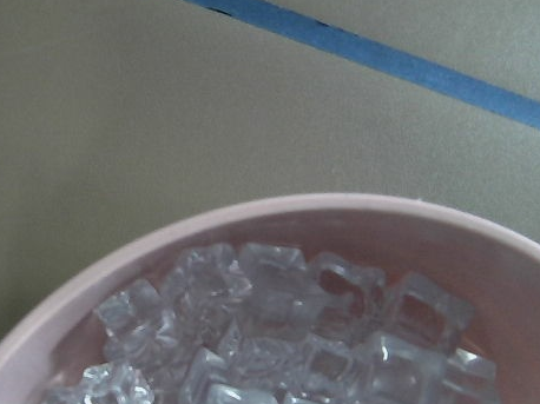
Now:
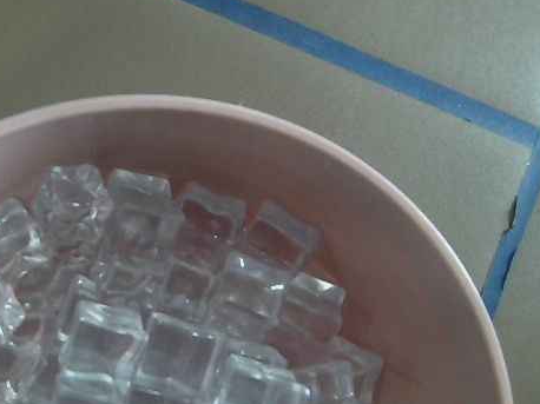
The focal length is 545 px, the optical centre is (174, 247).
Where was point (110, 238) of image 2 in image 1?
[245, 320]
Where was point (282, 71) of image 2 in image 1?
[404, 111]
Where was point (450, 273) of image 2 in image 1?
out of view
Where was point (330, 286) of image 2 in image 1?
[479, 359]
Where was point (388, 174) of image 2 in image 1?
[521, 218]
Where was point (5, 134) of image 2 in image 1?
[164, 245]
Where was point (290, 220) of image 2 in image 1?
[437, 292]
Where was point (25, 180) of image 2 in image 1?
[157, 264]
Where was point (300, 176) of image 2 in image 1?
[468, 260]
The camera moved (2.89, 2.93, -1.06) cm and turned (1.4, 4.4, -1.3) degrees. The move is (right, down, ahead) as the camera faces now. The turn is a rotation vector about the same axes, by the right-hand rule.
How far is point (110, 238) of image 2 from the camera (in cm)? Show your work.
Same point in image 1: (245, 320)
Lens distortion: small
Corrected for the turn = (245, 320) rotated by (-1.4, -4.4, 1.3) degrees = (201, 334)
Disparity in y = 334 - 238 = 96 px
Pixels from centre = 334 - 247 = 87 px
Depth = (focal length * move down - pixels from centre * move ahead) / disparity = (545 * 2.93 - 87 * (-1.06)) / 96 = (1596.85 - (-92.22)) / 96 = 1689.07 / 96 = 17.6 cm
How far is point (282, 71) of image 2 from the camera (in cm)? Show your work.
Same point in image 1: (404, 111)
Lens distortion: small
Corrected for the turn = (404, 111) rotated by (-1.4, -4.4, 1.3) degrees = (358, 133)
Disparity in x = 358 - 282 = 76 px
Pixels from centre = 358 - 174 = 184 px
Depth = (focal length * move right - pixels from centre * move ahead) / disparity = (545 * 2.89 - 184 * (-1.06)) / 76 = (1575.05 - (-195.04)) / 76 = 1770.09 / 76 = 23.3 cm
